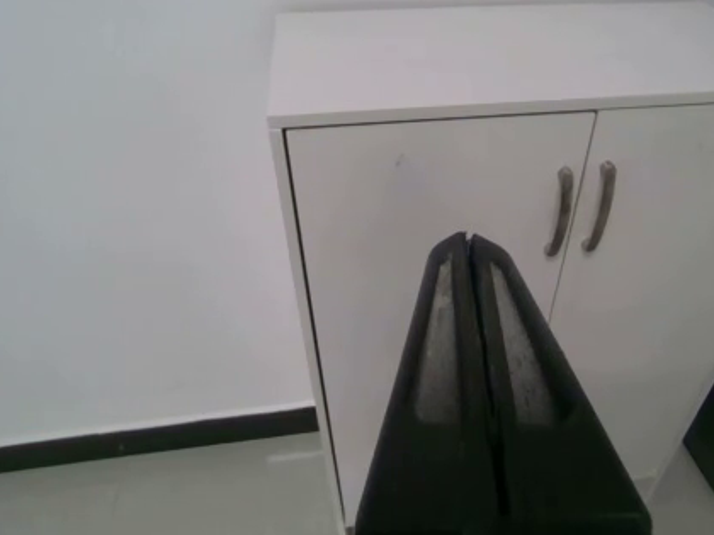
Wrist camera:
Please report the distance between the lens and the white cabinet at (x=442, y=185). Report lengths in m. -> 0.507
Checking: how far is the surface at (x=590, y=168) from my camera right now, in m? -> 0.513
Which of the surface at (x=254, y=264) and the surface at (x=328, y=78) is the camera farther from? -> surface at (x=254, y=264)
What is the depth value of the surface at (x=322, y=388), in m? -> 0.650
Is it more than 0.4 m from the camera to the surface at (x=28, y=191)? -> yep
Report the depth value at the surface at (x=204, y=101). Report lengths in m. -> 0.770
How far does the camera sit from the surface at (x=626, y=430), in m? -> 0.822
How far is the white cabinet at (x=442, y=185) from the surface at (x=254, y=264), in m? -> 0.495
